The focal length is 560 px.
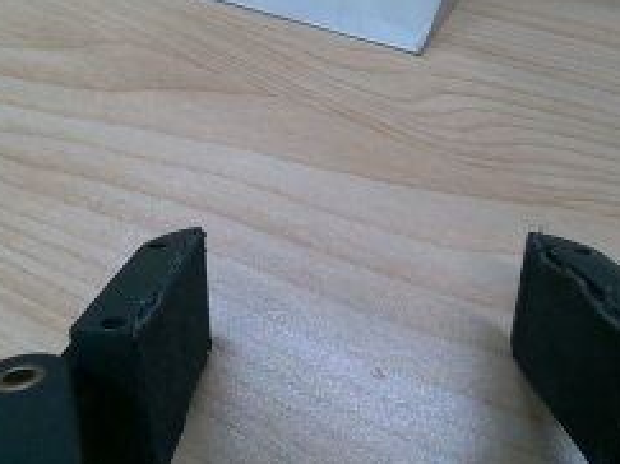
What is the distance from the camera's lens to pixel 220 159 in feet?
0.459

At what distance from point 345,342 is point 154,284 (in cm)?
4.7

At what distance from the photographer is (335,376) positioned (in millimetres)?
104

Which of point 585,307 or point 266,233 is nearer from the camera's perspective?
point 585,307

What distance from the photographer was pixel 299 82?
16.0cm

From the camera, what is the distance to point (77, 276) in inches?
4.63

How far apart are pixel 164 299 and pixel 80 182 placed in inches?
2.97

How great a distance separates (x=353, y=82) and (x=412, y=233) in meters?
0.056

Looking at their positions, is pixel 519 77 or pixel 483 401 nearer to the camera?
pixel 483 401

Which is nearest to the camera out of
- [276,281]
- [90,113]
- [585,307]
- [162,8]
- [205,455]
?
[585,307]

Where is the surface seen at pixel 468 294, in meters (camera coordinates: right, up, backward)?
(0.033, -0.013, -0.115)

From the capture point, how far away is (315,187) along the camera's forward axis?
5.28 inches

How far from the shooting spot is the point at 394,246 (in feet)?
0.404

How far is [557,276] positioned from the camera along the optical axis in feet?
0.261

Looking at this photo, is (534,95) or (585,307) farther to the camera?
(534,95)

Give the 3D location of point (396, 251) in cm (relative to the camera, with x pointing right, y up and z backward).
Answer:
(1.9, -0.4, -12.2)

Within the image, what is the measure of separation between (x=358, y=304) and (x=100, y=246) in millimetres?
58

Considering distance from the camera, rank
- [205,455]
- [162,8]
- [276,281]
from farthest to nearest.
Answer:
[162,8], [276,281], [205,455]

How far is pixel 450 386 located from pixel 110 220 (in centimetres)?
8.2

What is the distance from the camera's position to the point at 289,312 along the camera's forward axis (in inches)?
4.43

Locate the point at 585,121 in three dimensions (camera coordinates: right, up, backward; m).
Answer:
(0.075, 0.030, -0.150)

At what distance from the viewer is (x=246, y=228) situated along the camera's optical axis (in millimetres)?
126

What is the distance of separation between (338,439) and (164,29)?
13.8 centimetres
